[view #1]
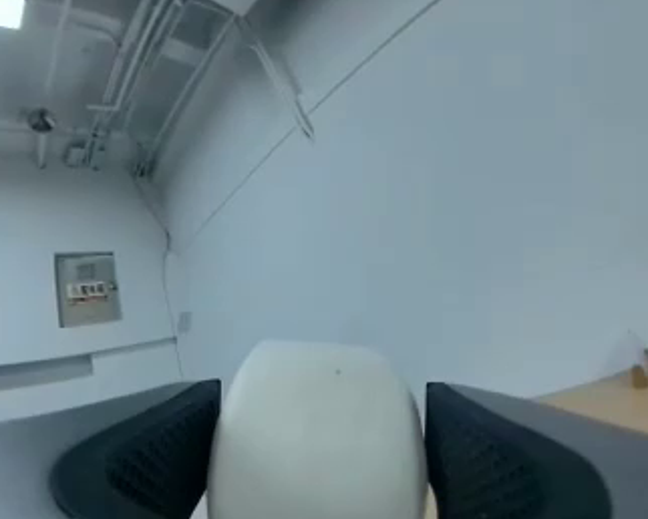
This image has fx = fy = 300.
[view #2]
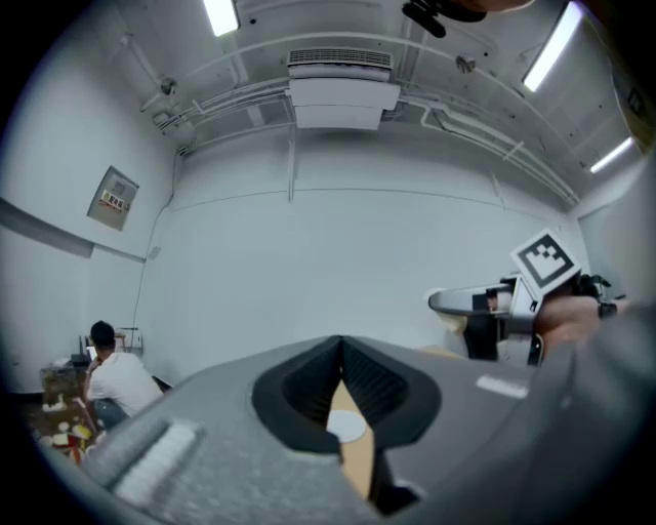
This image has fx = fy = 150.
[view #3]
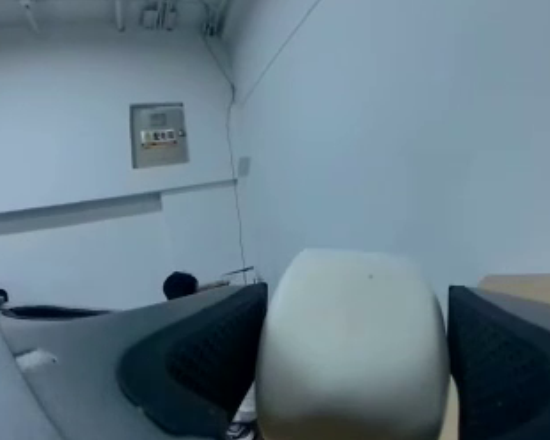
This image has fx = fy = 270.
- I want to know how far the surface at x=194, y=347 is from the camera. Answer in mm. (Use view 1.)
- About 2148 millimetres from the camera.
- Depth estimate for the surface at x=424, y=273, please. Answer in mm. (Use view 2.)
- Its depth is about 1101 millimetres.
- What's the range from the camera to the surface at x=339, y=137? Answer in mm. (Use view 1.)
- Estimated at 1177 millimetres.
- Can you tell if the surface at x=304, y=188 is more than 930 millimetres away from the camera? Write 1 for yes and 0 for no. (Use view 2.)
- 1
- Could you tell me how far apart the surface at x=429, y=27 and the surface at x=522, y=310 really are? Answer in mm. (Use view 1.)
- Approximately 996 millimetres.
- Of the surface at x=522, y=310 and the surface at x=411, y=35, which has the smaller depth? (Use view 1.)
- Closer: the surface at x=522, y=310
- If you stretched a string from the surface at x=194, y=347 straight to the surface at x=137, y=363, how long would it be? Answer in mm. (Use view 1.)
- The distance is about 421 millimetres.
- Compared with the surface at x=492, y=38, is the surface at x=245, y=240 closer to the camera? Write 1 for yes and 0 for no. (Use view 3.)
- 0
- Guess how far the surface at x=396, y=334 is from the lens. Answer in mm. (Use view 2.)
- Its depth is about 1007 millimetres.
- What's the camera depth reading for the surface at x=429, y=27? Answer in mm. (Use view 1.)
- It's about 877 millimetres away.
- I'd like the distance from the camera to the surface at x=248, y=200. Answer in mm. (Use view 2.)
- 1270 millimetres or so.
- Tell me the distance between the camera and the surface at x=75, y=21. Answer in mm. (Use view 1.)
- Roughly 1097 millimetres from the viewpoint.
